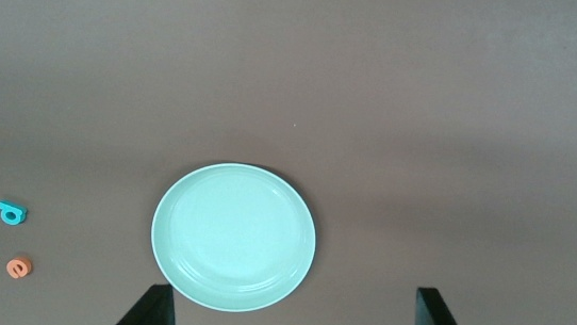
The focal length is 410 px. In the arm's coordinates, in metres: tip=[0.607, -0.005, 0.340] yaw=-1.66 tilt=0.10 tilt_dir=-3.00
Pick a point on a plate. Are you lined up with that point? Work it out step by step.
Plate: pixel (232, 229)
Going straight down, the gripper lands at: (307, 135)
Offset right in the image ~ -0.097 m
Offset up in the image ~ -0.119 m
Image right, in the arm's axes = (cos(yaw), sin(yaw)) = (cos(-1.66), sin(-1.66)) = (-0.089, -0.996)
Image up, in the arm's axes = (-sin(yaw), cos(yaw)) = (0.996, -0.089)
Move = offset right * image right + offset up * image up = -0.097 * (-0.089, -0.996) + (-0.119) * (0.996, -0.089) = (-0.110, 0.107) m
New position = tip + move = (0.607, -0.005) + (-0.110, 0.107) = (0.497, 0.102) m
Length of the move = sqrt((-0.110)**2 + 0.107**2) = 0.153 m
Lined up (within 0.02 m)? 0.153 >= 0.02, so no
